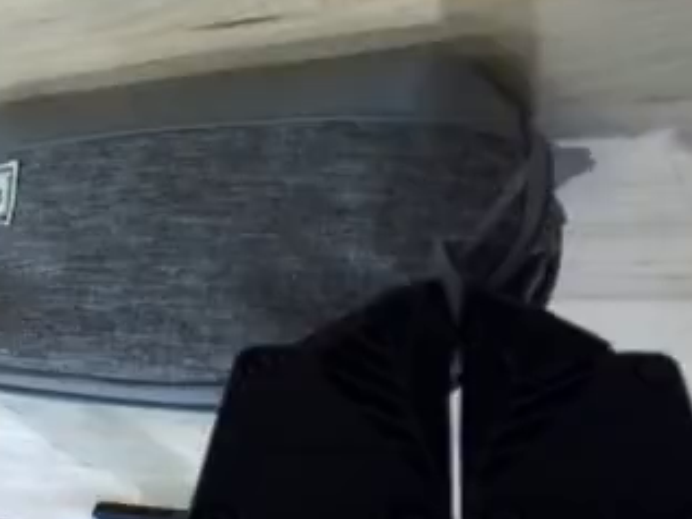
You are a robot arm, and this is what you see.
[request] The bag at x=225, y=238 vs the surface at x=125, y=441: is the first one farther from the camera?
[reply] no
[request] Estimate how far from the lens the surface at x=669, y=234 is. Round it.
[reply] The surface at x=669, y=234 sits about 25 centimetres away.
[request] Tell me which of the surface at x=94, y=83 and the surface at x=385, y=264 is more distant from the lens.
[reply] The surface at x=94, y=83 is further away.
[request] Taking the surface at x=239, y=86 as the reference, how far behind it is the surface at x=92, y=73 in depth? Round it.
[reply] Close to 4 centimetres.
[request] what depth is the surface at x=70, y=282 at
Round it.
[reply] Depth: 24 centimetres.
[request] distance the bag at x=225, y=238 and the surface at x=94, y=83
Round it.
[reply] My estimate is 10 centimetres.
